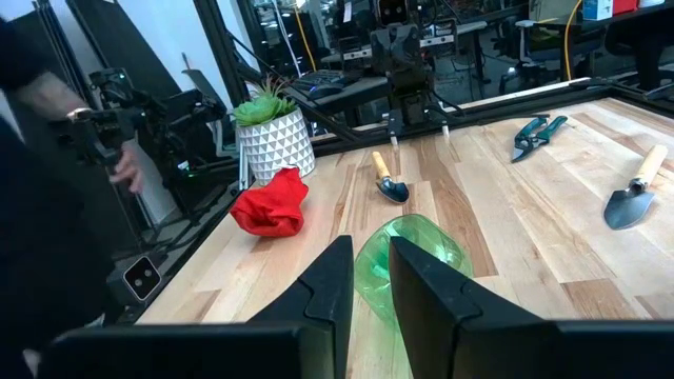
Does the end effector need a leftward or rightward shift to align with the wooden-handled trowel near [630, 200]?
right
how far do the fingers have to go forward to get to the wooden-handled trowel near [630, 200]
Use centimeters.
23.6
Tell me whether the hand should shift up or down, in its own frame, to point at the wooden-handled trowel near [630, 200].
down
